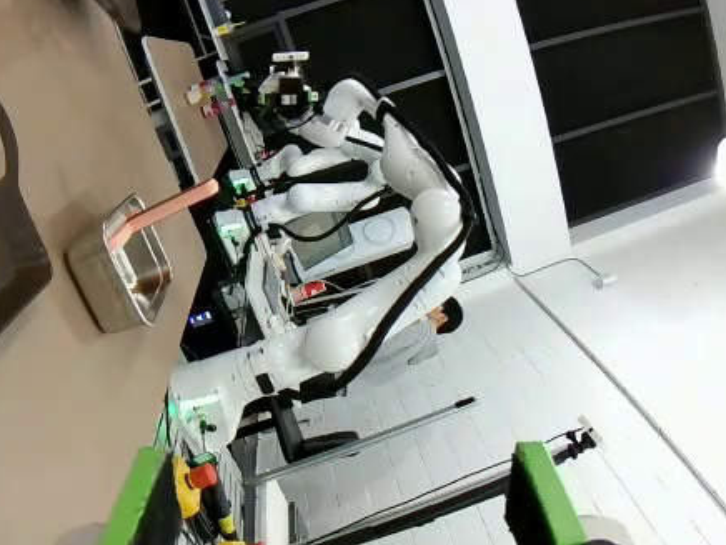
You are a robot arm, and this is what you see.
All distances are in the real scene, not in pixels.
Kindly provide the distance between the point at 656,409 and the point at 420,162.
2702 millimetres
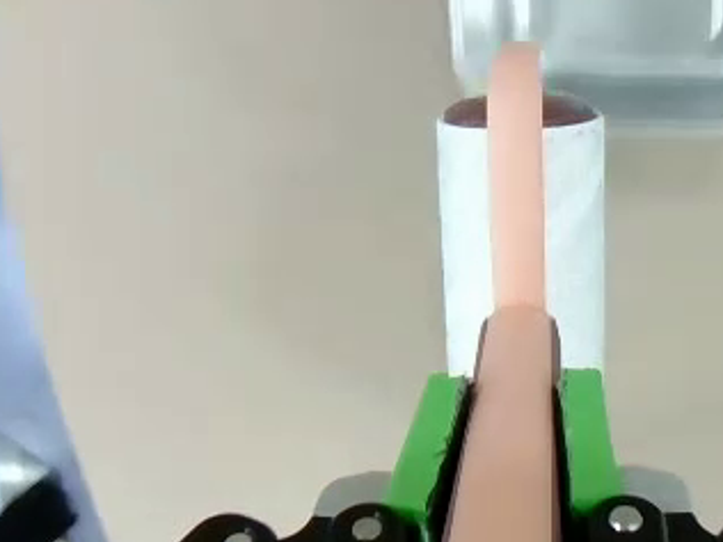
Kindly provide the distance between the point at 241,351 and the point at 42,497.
1958 millimetres
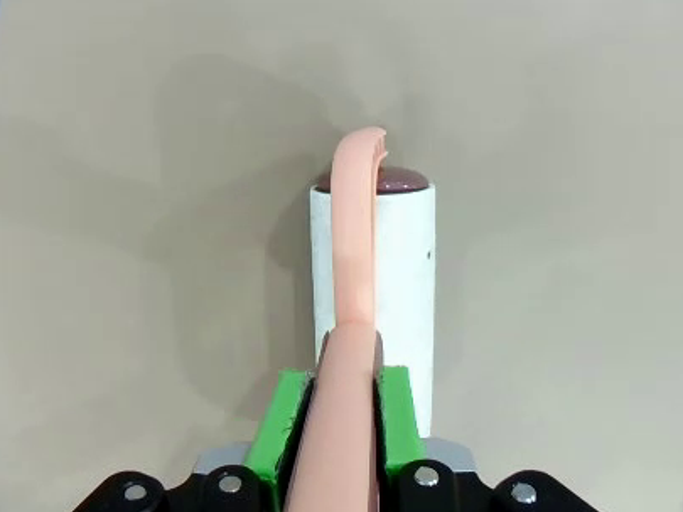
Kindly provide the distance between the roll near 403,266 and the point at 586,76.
157 millimetres
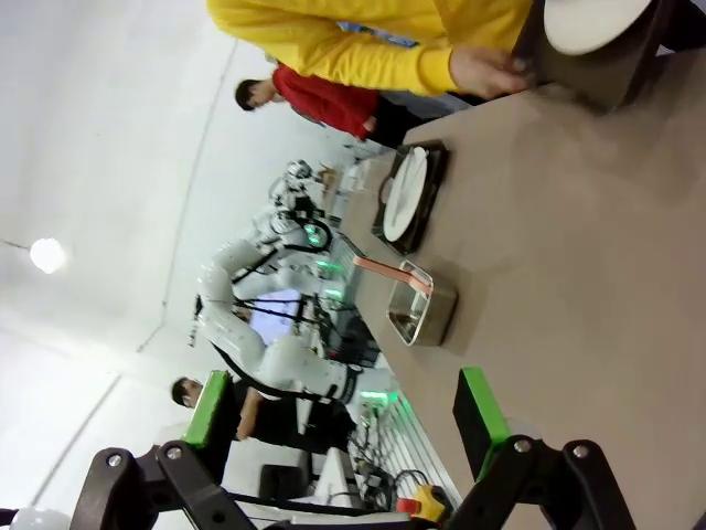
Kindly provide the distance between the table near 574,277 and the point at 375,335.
676 millimetres
